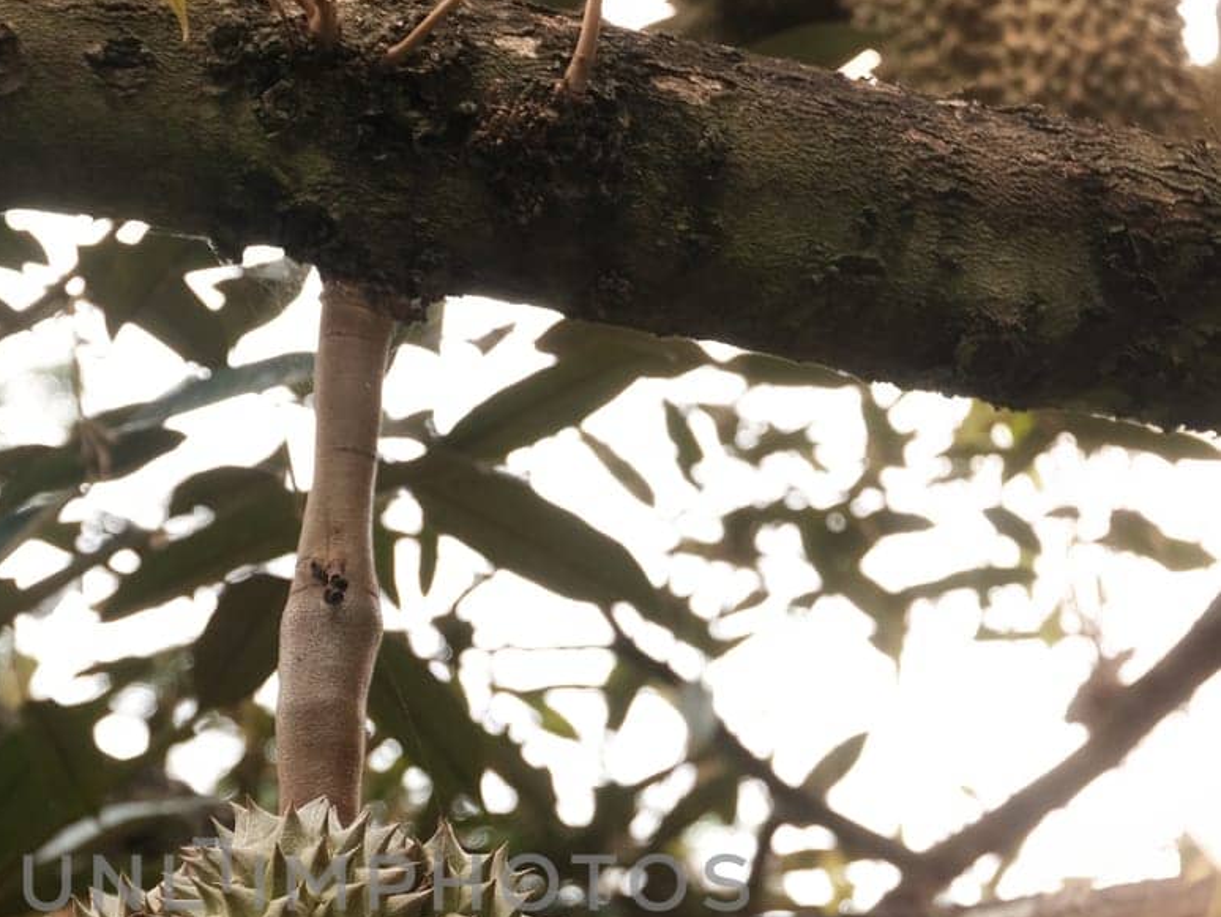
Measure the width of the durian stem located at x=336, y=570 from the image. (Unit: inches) 0.8
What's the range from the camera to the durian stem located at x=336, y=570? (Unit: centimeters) 71.4
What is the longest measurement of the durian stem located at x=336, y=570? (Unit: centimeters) 12.1
